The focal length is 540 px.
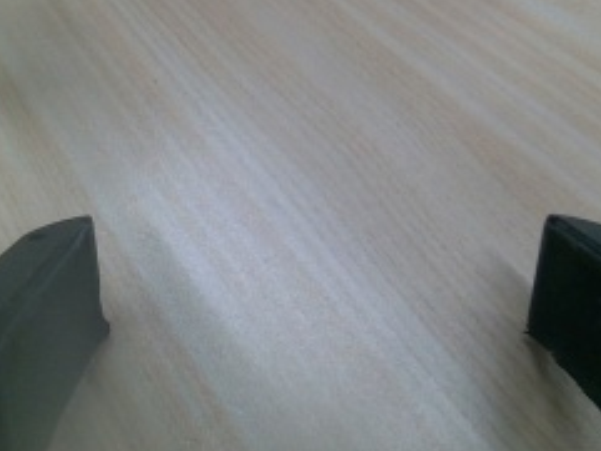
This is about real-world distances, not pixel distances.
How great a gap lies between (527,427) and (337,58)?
0.089 metres

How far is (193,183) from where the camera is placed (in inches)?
4.55

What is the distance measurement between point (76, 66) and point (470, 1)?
10.3 centimetres

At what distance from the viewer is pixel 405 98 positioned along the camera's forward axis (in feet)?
0.420

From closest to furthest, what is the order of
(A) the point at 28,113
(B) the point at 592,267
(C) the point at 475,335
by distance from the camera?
1. (B) the point at 592,267
2. (C) the point at 475,335
3. (A) the point at 28,113

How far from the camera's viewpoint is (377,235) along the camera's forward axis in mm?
111

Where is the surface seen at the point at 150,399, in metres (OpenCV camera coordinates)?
(-0.027, 0.031, 0.095)

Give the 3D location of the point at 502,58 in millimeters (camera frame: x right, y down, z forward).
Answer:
(49, -41, 135)

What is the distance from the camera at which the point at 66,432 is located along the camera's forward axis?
0.092 m

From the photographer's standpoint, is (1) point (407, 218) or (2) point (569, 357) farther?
(1) point (407, 218)

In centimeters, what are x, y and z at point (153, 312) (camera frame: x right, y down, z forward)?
(-2.8, 1.7, 10.2)

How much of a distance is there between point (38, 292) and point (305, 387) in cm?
5.0

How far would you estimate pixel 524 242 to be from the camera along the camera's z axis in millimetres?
112

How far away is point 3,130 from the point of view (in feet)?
0.394

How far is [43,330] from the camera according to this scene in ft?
0.222

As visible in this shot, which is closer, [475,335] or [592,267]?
[592,267]

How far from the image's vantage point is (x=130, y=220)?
0.111 m

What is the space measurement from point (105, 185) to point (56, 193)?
0.035 feet

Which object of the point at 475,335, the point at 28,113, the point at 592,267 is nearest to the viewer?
the point at 592,267

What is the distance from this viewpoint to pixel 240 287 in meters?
0.105

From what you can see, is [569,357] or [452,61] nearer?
[569,357]

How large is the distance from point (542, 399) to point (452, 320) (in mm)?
20

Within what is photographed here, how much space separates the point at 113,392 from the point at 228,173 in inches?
1.96
